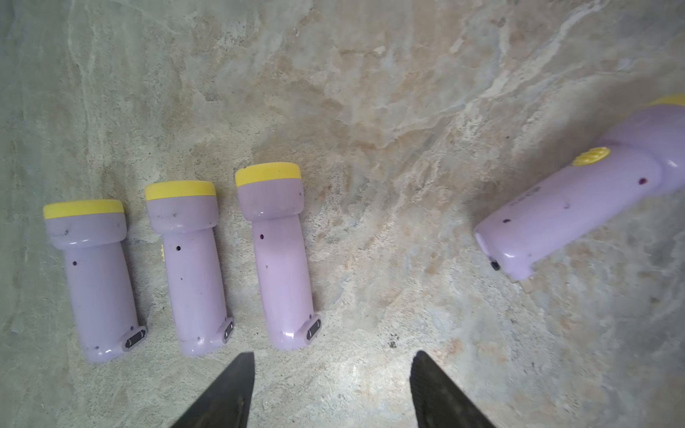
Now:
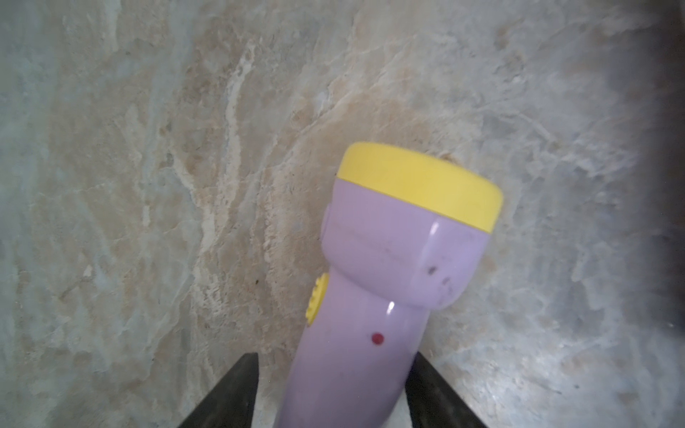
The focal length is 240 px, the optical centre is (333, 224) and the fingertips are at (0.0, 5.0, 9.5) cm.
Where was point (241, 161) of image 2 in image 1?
[549, 61]
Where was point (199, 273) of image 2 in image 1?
[470, 108]
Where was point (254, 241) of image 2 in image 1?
[523, 113]
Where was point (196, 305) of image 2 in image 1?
[454, 126]
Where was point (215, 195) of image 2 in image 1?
[517, 68]
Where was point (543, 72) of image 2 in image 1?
out of view
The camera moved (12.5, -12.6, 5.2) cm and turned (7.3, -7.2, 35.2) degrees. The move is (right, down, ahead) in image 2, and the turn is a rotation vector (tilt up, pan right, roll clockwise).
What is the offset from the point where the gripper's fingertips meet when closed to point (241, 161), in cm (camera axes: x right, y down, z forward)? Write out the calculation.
Match in image 1: (549, 61)
Lens distortion: small
Without the rotation = (549, 61) rotated by (-7.3, 7.2, -35.2) degrees = (451, -9)
Disparity in x = 451 - 241 = 210 px
Pixels from centre = 451 - 333 = 118 px
Depth = (focal length · move right - pixels from centre · move ahead) / disparity = (240 · 12.5 - 118 · 5.2) / 210 = (3000 - 613.6) / 210 = 2386.4 / 210 = 11.4 cm
Right of the camera ≈ -4.4 cm
Down from the camera ≈ -2.8 cm
Offset = (right, down, depth) - fingertips = (-4.4, -2.8, 11.4) - (0.0, 5.0, 9.5) = (-4.4, -7.8, 1.9) cm
Between the fingers? no
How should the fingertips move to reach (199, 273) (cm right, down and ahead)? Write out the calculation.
Match in image 1: (470, 108)
Lens distortion: small
Without the rotation = (470, 108) rotated by (-7.3, 7.2, -35.2) degrees = (414, 72)
Disparity in x = 414 - 199 = 215 px
Pixels from centre = 414 - 333 = 81 px
Depth = (focal length · move right - pixels from centre · move ahead) / disparity = (240 · 12.5 - 81 · 5.2) / 215 = (3000 - 421.2) / 215 = 2578.8 / 215 = 12.0 cm
Right of the camera ≈ -6.7 cm
Down from the camera ≈ 2.3 cm
Offset = (right, down, depth) - fingertips = (-6.7, 2.3, 12.0) - (0.0, 5.0, 9.5) = (-6.7, -2.7, 2.5) cm
Between the fingers? no
